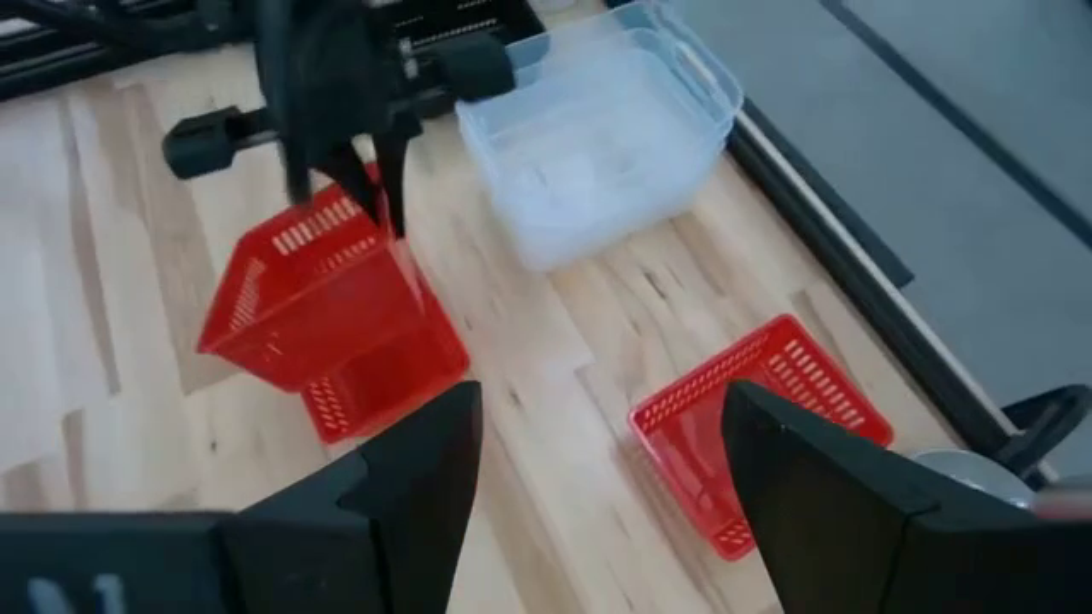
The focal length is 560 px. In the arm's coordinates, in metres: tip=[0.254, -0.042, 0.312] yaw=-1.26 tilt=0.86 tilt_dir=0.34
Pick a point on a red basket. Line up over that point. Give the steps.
Red basket: pixel (778, 359)
Going straight down, the gripper lands at: (579, 558)
Gap right in the picture ≈ 0.160 m
Gap up in the picture ≈ 0.144 m
Picture right, in the arm's axes = (cos(yaw), sin(yaw)) = (cos(-1.26), sin(-1.26)) = (0.306, -0.952)
Picture up, in the arm's axes = (-sin(yaw), cos(yaw)) = (0.952, 0.306)
Move = gap right × picture right + gap up × picture up = 0.160 × (0.306, -0.952) + 0.144 × (0.952, 0.306) = (0.186, -0.108) m
Target = tip + move = (0.254, -0.042) + (0.186, -0.108) = (0.440, -0.150) m
Distance to move = √(0.186² + (-0.108)²) = 0.215 m
Lined up before moving (within 0.02 m)? 0.215 ≥ 0.02, so no
